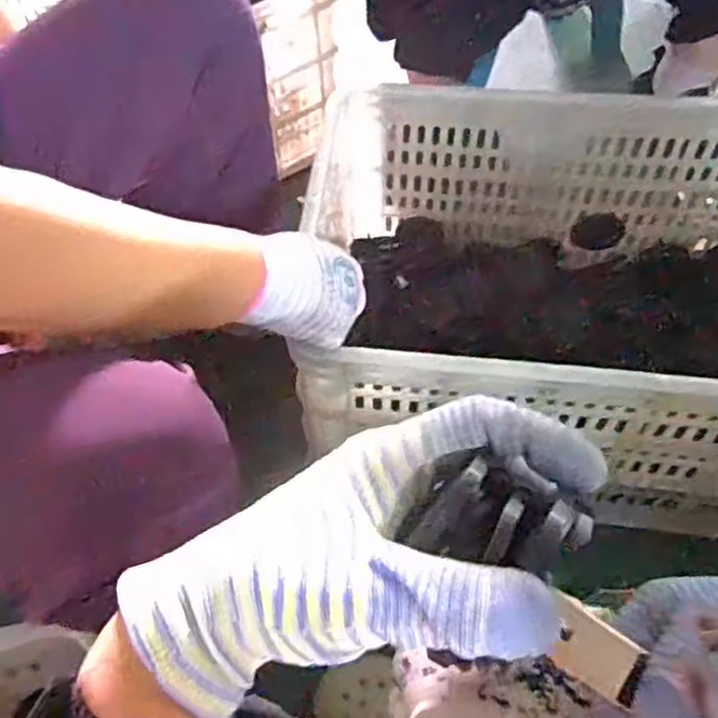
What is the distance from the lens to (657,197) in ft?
2.999

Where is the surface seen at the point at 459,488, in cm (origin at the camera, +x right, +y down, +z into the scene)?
(3.1, 4.1, 25.1)

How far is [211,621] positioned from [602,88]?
1.319 m

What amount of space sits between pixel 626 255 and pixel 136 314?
68.6 centimetres

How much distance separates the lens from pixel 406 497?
0.819ft

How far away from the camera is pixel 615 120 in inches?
33.11

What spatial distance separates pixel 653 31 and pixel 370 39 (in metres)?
0.524

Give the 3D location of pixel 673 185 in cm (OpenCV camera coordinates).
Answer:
(36.1, -20.5, 89.4)

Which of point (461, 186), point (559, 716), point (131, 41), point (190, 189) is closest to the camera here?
point (559, 716)

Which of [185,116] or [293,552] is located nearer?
[293,552]

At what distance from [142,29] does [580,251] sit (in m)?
0.595

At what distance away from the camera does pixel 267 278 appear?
550mm

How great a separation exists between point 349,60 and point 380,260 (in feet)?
0.952

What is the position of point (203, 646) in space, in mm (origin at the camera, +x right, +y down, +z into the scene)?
(-50, 89, 241)

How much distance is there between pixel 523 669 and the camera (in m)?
0.293

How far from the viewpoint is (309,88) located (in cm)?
105.3

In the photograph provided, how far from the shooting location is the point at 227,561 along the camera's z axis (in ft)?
0.802

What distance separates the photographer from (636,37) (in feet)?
4.142

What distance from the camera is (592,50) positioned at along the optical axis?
1.303 meters

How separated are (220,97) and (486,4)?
44.7cm

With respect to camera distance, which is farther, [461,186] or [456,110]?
[461,186]

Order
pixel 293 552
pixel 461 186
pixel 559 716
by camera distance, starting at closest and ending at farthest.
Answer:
pixel 293 552 → pixel 559 716 → pixel 461 186

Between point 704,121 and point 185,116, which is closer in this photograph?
point 185,116
